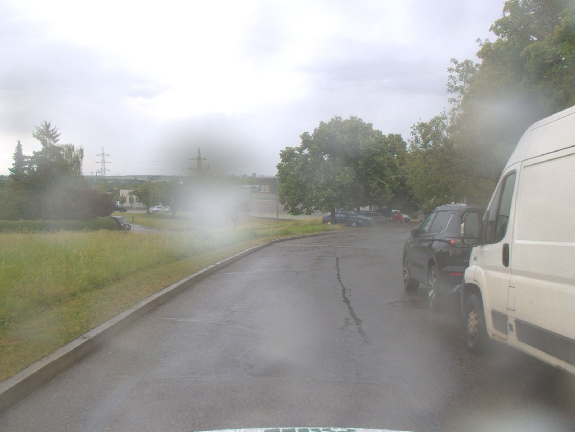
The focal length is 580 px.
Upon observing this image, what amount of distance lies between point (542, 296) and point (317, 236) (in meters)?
29.9

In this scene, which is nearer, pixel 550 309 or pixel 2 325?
pixel 550 309

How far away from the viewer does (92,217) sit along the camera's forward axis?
7757 cm

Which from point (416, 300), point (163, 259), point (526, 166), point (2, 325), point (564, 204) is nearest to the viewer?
point (564, 204)

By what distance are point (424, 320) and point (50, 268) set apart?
6573 millimetres

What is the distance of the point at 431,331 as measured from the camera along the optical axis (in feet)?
25.7

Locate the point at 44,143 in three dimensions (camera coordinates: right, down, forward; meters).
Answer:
(-32.01, -9.08, 75.93)

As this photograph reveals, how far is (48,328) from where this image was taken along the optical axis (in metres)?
7.04

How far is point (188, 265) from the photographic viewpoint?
1492 cm

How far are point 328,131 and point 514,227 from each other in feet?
136

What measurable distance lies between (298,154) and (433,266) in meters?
40.6

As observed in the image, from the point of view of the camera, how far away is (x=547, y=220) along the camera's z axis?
5.04 m

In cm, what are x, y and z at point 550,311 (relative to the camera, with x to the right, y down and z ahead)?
(222, 77, 495)

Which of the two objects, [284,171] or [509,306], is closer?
[509,306]

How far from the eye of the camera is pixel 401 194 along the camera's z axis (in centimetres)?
7968

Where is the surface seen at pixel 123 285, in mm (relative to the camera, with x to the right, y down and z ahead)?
(-3058, 1237, 10784)

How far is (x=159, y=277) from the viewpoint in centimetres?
1219

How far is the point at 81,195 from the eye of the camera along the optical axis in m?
78.8

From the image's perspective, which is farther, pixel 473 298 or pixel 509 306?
pixel 473 298

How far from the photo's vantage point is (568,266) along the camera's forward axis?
4.61 m

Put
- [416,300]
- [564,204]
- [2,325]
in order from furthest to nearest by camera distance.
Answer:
[416,300] > [2,325] > [564,204]

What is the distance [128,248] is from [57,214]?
6745cm

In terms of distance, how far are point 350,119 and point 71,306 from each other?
138ft
